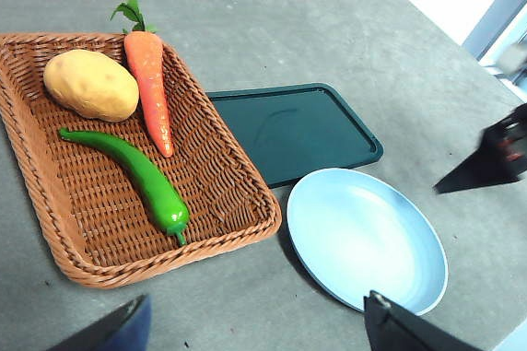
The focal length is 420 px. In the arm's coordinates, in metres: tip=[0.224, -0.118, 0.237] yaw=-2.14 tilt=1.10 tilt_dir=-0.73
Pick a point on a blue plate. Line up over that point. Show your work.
Blue plate: pixel (399, 276)
Spot straight below the gripper: below the image
Offset right in the image ≈ 0.238 m
Offset up in the image ≈ 0.200 m
Image right, in the arm's axes = (cos(yaw), sin(yaw)) = (cos(-2.14), sin(-2.14)) = (-0.539, -0.842)
Image up, in the arm's axes = (-sin(yaw), cos(yaw)) = (0.842, -0.539)
Move = offset right × image right + offset up × image up = 0.238 × (-0.539, -0.842) + 0.200 × (0.842, -0.539) = (0.040, -0.308) m
Target = tip + move = (0.224, -0.118) + (0.040, -0.308) = (0.264, -0.426) m
Length of the move = √(0.040² + (-0.308)²) = 0.311 m
Lined up already (within 0.02 m)? 0.311 ≥ 0.02, so no
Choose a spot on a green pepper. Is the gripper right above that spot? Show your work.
Green pepper: pixel (136, 172)
Spot straight below the gripper: below the image
Offset right in the image ≈ -0.066 m
Offset up in the image ≈ 0.232 m
Image right, in the arm's axes = (cos(yaw), sin(yaw)) = (cos(-2.14), sin(-2.14)) = (-0.539, -0.842)
Image up, in the arm's axes = (-sin(yaw), cos(yaw)) = (0.842, -0.539)
Move = offset right × image right + offset up × image up = -0.066 × (-0.539, -0.842) + 0.232 × (0.842, -0.539) = (0.231, -0.069) m
Target = tip + move = (0.224, -0.118) + (0.231, -0.069) = (0.455, -0.187) m
Length of the move = √(0.231² + (-0.069)²) = 0.241 m
Lined up (within 0.02 m)? 0.241 ≥ 0.02, so no
